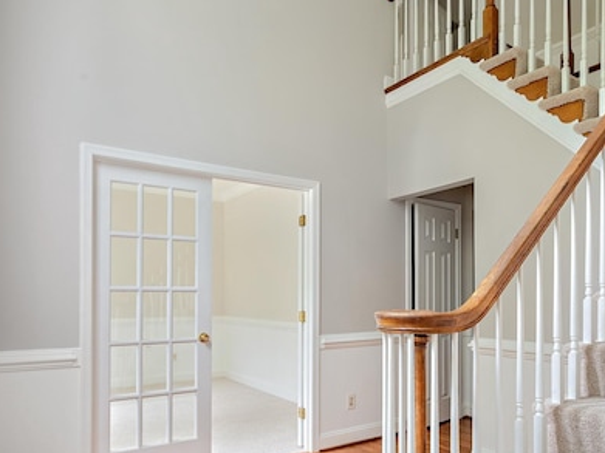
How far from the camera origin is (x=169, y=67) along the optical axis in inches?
130

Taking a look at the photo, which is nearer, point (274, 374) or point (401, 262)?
point (401, 262)

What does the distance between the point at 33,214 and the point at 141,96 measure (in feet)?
3.17

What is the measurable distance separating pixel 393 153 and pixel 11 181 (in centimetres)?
272

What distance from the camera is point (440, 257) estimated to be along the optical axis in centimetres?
432

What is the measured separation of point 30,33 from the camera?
2950 mm

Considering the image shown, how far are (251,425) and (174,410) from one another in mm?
1290

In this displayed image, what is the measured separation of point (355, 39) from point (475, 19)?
99cm

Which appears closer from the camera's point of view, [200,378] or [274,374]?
[200,378]

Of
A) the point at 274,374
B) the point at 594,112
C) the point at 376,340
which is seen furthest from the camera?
the point at 274,374

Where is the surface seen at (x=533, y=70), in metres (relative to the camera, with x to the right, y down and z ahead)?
(1.51, -1.01, 3.05)

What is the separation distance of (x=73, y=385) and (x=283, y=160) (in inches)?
80.1

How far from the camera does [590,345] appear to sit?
1.66 metres

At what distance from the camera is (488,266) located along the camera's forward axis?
3.07 metres

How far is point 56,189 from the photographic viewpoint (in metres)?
2.91

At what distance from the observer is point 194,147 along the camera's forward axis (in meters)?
3.34

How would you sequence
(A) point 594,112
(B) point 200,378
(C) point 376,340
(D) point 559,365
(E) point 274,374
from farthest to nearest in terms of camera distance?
(E) point 274,374 > (C) point 376,340 > (B) point 200,378 > (A) point 594,112 > (D) point 559,365

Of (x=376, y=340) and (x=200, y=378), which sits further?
(x=376, y=340)

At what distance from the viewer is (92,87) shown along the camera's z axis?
10.1 feet

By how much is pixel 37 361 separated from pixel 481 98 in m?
3.22

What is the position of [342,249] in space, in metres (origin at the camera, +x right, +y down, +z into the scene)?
(0.34, 0.20, 3.84)

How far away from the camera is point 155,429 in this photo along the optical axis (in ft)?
10.0

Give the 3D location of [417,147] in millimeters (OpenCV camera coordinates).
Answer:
(941, -630, 3844)
